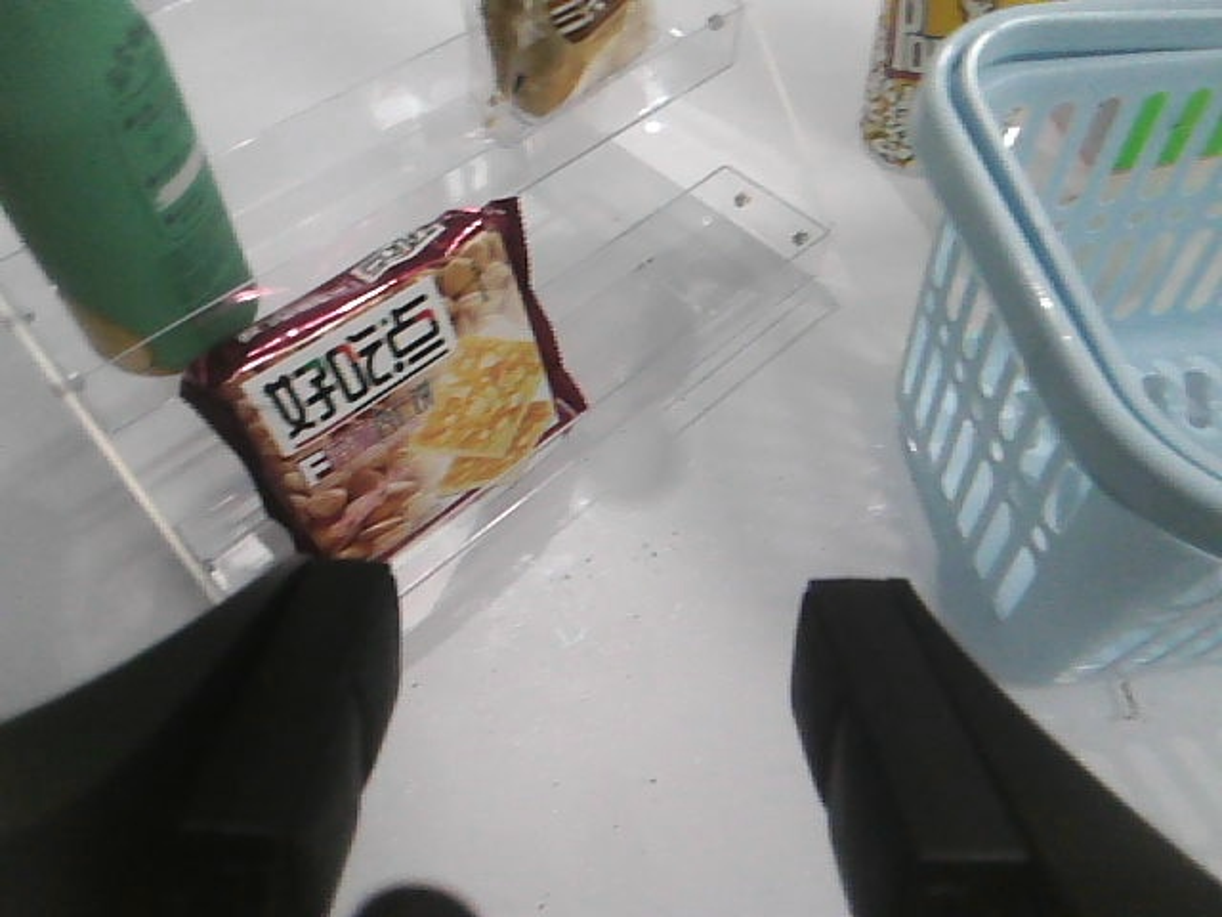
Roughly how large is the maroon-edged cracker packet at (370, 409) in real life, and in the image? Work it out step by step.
Real size ≈ 13.6 cm
Edge pixels: (255, 479), (540, 308)
Size in the image = √((540 - 255)² + (479 - 308)²) = 332 px
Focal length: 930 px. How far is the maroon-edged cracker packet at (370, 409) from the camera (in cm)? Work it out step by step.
Depth = focal length × real size / size in the image = 930 × 13.6 / 332 = 38.1 cm
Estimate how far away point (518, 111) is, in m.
0.433
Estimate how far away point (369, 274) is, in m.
0.360
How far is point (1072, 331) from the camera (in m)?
0.258
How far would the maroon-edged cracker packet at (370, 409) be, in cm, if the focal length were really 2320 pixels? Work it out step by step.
Depth = focal length × real size / size in the image = 2320 × 13.6 / 332 = 95.0 cm
